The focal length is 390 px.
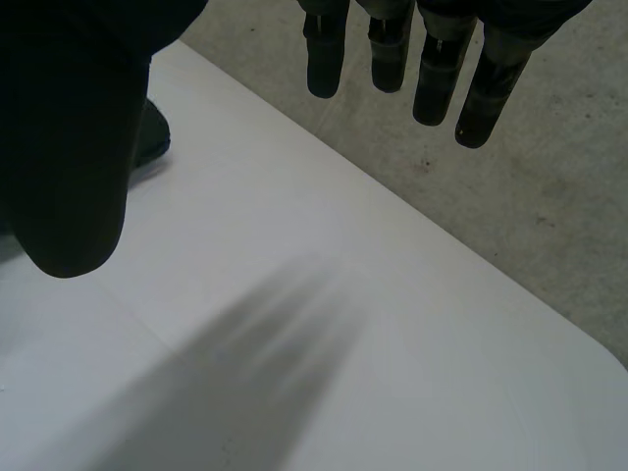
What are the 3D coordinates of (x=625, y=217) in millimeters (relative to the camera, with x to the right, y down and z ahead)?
(467, -22, 567)

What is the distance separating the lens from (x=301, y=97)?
2.429ft

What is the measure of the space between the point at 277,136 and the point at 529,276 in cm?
48.5

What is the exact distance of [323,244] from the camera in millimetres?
428

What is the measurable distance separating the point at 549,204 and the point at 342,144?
362 mm

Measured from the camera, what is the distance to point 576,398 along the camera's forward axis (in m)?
0.439

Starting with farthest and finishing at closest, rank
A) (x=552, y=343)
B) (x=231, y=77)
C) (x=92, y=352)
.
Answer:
(x=231, y=77) → (x=552, y=343) → (x=92, y=352)

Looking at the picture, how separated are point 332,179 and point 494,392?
36.4 cm

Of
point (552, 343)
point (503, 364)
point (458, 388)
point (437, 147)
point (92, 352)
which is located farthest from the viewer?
point (437, 147)

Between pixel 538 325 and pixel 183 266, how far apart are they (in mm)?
513

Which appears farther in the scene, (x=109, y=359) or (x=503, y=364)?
(x=503, y=364)

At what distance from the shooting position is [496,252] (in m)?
0.665

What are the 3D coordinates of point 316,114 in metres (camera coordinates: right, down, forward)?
(0.011, -0.225, 0.737)

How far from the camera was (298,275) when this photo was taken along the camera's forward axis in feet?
1.179

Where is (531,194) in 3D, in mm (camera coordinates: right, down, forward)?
(353, -60, 615)

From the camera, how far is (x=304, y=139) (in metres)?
0.695

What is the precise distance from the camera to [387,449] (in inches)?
10.06

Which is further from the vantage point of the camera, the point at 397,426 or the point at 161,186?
the point at 161,186

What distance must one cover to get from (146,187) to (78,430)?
22.2 cm

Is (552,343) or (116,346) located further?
(552,343)

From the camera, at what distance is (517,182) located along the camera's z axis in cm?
61.8

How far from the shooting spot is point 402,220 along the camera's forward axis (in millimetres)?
618

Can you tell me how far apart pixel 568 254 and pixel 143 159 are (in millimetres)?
633
